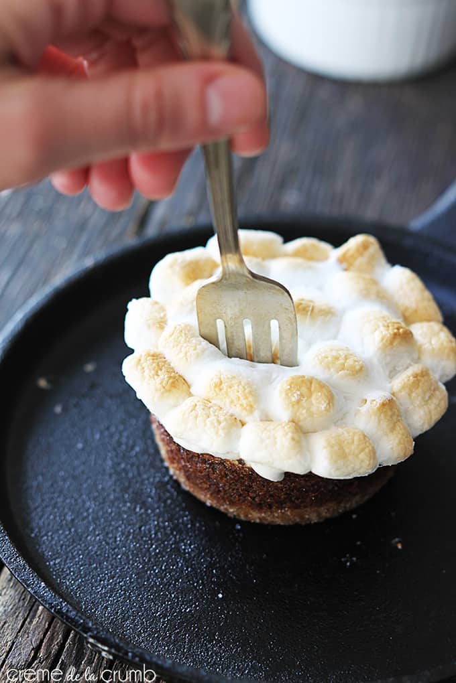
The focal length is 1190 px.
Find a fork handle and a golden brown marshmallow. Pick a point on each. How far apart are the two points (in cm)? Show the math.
Fork handle: pixel (222, 203), depth ≈ 26.9 cm
Golden brown marshmallow: pixel (204, 428), depth ≈ 28.3 cm
Gap across the image ≈ 5.2 cm
Depth gap = 28.3 - 26.9 = 1.4 cm
Total distance = √(gap across the image² + depth gap²) = √(5.2² + 1.4²) = 5.4 cm
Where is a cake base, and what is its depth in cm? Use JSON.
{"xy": [261, 491], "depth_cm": 30.3}
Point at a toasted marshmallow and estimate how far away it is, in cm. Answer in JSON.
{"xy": [379, 339], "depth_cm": 29.9}
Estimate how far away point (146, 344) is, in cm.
30.7
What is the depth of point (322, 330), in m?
0.306
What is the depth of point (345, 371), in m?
0.292
